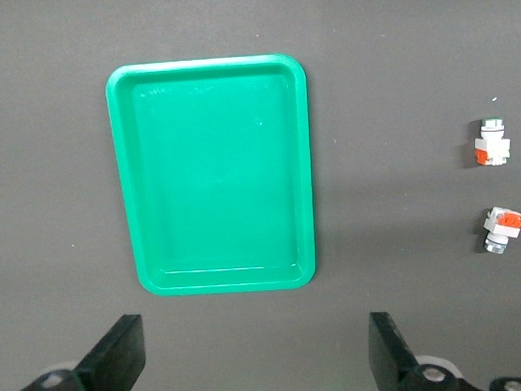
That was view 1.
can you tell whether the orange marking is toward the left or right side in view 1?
right

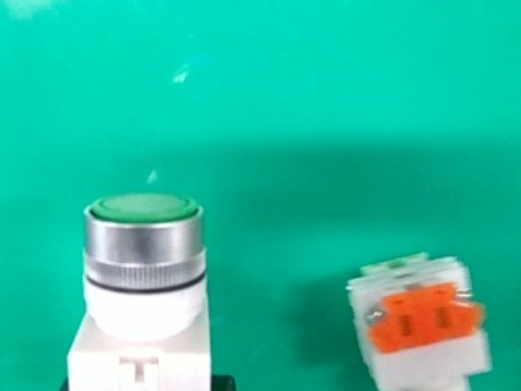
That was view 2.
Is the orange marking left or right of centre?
right

